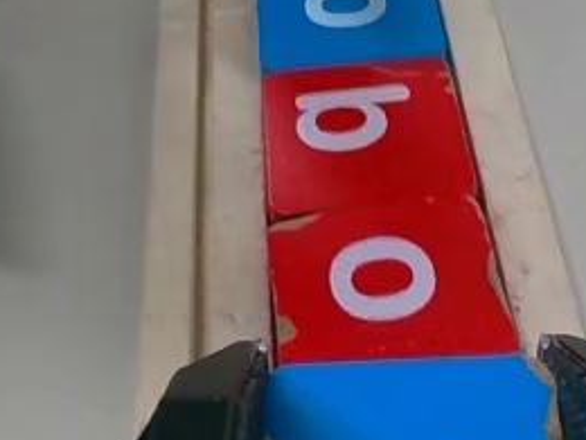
1. Looking at this photo, what's the depth of the wooden tray at <185, 188>, in cm?
roughly 14.2 cm
2. the depth at the spot at <188, 283>, in cm?
roughly 13.0 cm
3. Let me check the distance from the spot at <73, 62> to the wooden tray at <185, 188>. Give it in cm.
roughly 4.5 cm
4. whether the spot at <442, 362> is farther from the viewer than the spot at <59, 292>
Return a boolean.
false
5. Depth estimate for the spot at <451, 25>, please. Give it in cm.
roughly 15.5 cm
6. How far does the camera sit from the spot at <73, 62>, in cm?
roughly 17.1 cm
7. farther from camera: the spot at <492, 170> or the spot at <449, 335>?
the spot at <492, 170>
8. What's the straight distance from the spot at <492, 170> over to the spot at <451, 25>, in cm?
roughly 3.2 cm
